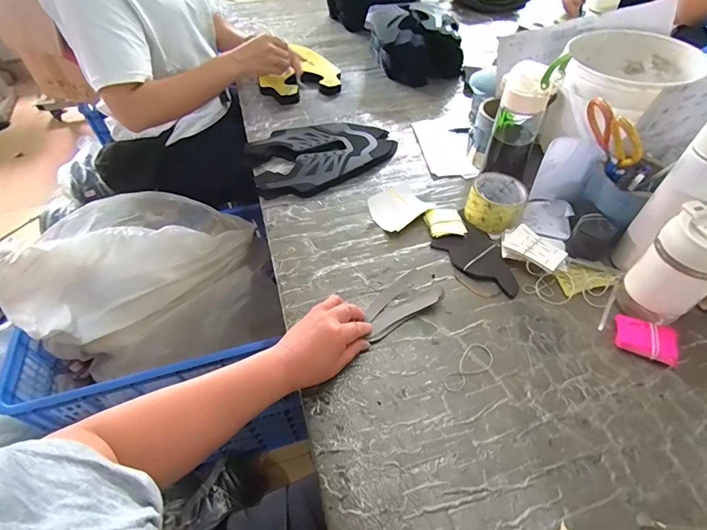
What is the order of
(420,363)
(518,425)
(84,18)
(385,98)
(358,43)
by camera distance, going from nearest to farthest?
(518,425)
(420,363)
(84,18)
(385,98)
(358,43)

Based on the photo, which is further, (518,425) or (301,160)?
(301,160)

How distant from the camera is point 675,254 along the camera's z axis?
0.46 m

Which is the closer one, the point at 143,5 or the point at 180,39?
the point at 143,5

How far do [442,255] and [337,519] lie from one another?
1.284ft

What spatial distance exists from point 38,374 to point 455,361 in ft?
2.67

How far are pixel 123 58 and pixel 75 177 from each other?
1.02 m

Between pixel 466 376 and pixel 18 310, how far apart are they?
770 millimetres

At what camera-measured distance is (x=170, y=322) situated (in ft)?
2.56

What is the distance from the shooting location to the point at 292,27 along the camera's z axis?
1.21m

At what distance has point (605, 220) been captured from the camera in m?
0.57

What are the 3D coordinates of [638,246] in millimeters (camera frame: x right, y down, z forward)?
(403, -27, 546)

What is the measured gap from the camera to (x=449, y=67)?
973 mm

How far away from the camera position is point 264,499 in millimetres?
487

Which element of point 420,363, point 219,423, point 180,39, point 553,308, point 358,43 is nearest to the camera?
point 219,423

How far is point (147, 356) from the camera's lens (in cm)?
78.7

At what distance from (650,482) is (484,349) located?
210mm

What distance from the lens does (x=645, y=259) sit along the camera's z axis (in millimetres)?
496

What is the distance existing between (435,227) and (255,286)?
1.341ft

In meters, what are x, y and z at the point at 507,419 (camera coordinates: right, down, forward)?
(0.180, 0.181, 0.451)

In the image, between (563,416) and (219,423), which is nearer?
(219,423)

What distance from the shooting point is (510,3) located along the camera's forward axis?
1243 millimetres

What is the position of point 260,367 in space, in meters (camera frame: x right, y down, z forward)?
(-0.102, 0.112, 0.424)
